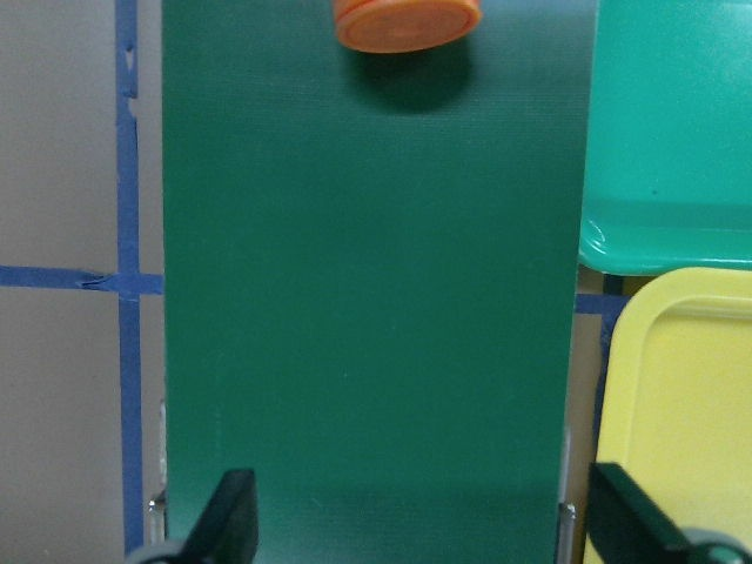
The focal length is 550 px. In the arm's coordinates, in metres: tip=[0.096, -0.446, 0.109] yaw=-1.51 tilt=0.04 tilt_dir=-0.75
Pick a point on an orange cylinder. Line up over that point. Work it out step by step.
Orange cylinder: pixel (371, 26)
Going straight down, the gripper lands at: (406, 427)
Gap right in the image ~ -0.010 m
Gap up in the image ~ 0.134 m
Image right, in the arm's axes = (cos(yaw), sin(yaw)) = (cos(-1.51), sin(-1.51)) = (0.061, -0.998)
Image up, in the arm's axes = (-sin(yaw), cos(yaw)) = (0.998, 0.061)
Move = gap right * image right + gap up * image up = -0.010 * (0.061, -0.998) + 0.134 * (0.998, 0.061) = (0.133, 0.018) m
Target = tip + move = (0.096, -0.446) + (0.133, 0.018) = (0.229, -0.428) m
Distance to move = sqrt(0.133**2 + 0.018**2) = 0.134 m
Lined up before the move (within 0.02 m)? 0.134 >= 0.02, so no
